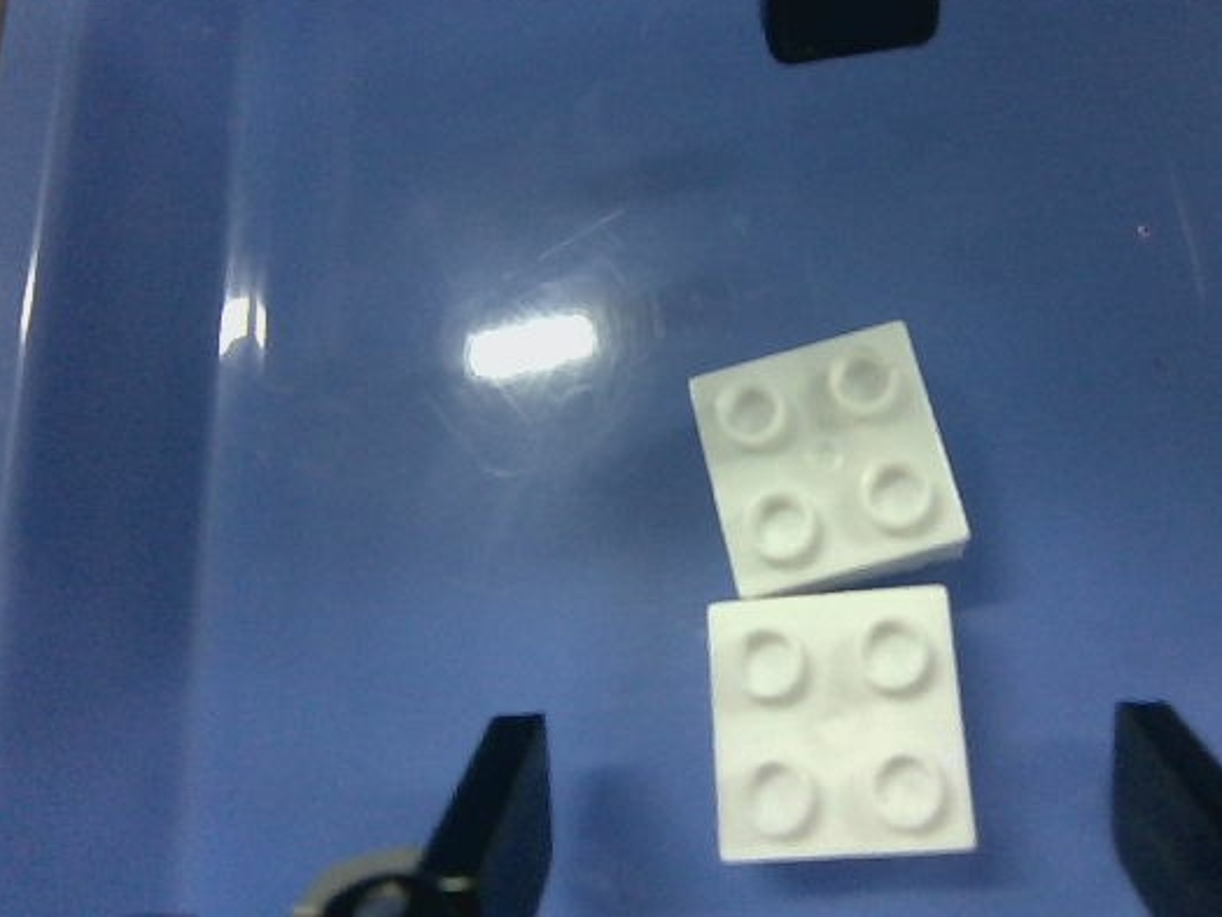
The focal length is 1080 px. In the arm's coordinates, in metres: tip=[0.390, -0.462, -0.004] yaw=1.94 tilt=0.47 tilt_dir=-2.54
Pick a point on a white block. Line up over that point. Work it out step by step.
White block: pixel (843, 764)
Where the gripper would land: (826, 747)
Offset right in the image ≈ 0.003 m
Offset up in the image ≈ -0.002 m
Image right, in the arm's axes = (cos(yaw), sin(yaw)) = (cos(1.94), sin(1.94)) = (-0.361, 0.933)
Image up, in the arm's axes = (-sin(yaw), cos(yaw)) = (-0.933, -0.361)
Move = offset right × image right + offset up × image up = 0.003 × (-0.361, 0.933) + (-0.002) × (-0.933, -0.361) = (0.001, 0.004) m
Target = tip + move = (0.390, -0.462) + (0.001, 0.004) = (0.391, -0.458) m
Distance to move = √(0.001² + 0.004²) = 0.004 m
Lined up to begin with (within 0.02 m)? 0.004 < 0.02, so yes
